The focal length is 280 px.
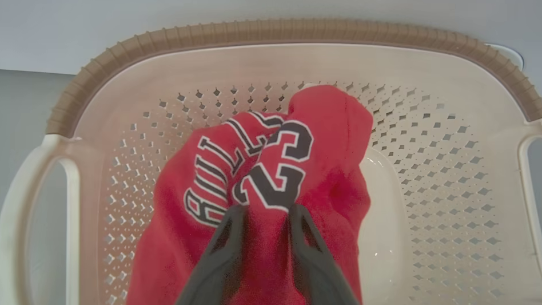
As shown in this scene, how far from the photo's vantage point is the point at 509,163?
0.166 meters

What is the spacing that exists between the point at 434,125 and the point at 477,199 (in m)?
0.058

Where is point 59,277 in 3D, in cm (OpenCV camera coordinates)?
(-15.8, 9.3, 19.1)

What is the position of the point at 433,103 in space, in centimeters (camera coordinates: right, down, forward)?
(11.2, -3.4, 19.9)

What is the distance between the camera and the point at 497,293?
0.156 metres

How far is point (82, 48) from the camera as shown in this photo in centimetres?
18.3

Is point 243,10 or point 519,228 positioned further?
point 243,10

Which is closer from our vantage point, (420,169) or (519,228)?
(519,228)

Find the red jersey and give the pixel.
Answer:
(312, 133)

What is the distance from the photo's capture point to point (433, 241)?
199 millimetres

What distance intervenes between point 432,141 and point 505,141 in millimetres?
44

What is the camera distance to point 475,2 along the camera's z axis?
0.619 feet

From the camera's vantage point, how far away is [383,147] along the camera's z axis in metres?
0.240

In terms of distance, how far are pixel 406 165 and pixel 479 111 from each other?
0.062 m

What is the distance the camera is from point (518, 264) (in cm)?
15.1

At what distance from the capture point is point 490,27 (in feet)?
0.684

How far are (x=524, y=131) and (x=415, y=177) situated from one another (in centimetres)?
7.4
